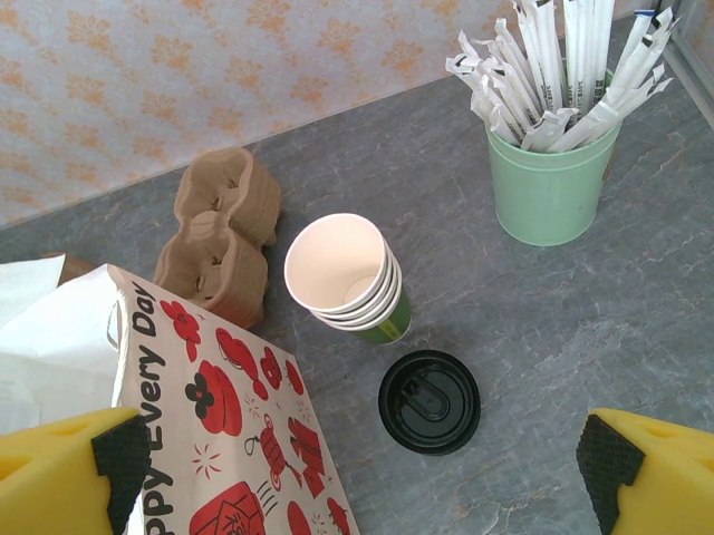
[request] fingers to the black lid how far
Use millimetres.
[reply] 327
